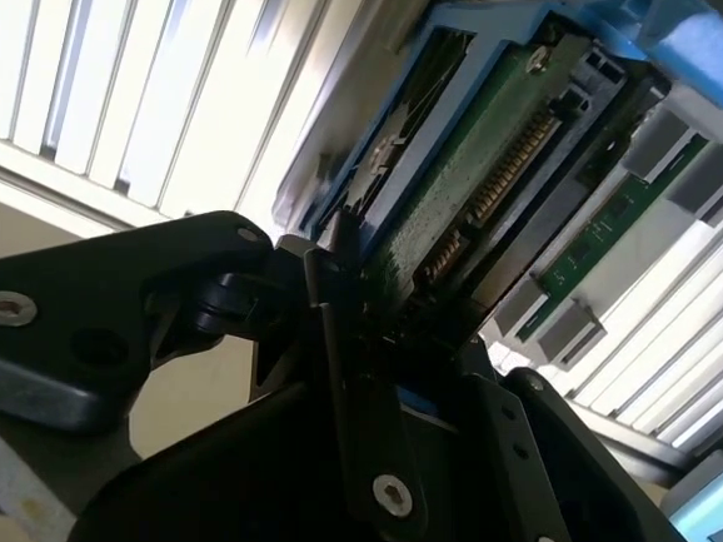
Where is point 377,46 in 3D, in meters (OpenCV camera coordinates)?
(0.007, -0.106, 0.236)

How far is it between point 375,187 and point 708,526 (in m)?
0.370

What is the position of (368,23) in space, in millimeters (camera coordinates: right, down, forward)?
(3, -116, 234)

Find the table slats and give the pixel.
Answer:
[109, 94]

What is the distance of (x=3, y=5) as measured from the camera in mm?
234

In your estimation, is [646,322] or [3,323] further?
[646,322]

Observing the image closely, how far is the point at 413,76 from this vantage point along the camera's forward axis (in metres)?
0.176

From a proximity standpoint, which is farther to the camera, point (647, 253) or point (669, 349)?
point (669, 349)

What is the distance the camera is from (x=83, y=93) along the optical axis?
0.831 ft

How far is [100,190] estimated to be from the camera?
0.278 metres

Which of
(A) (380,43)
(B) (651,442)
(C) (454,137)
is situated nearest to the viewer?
(C) (454,137)

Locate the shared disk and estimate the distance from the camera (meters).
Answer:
(458,193), 0.110 meters

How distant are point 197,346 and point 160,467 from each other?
0.041m

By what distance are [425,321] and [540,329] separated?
19.5cm

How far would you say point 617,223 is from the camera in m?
0.255

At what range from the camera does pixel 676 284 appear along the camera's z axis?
0.978 feet

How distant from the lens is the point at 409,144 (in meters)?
0.144

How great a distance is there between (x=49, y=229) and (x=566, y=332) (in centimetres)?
31.2

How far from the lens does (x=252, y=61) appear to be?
0.801ft
